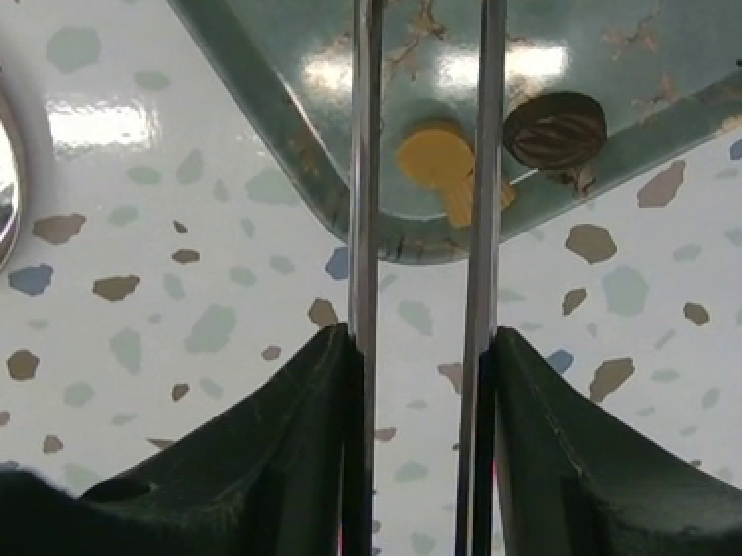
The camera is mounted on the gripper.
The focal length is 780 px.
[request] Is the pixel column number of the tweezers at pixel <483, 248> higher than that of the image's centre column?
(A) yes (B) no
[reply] (A)
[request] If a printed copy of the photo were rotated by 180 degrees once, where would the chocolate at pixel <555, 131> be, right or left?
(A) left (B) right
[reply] (A)
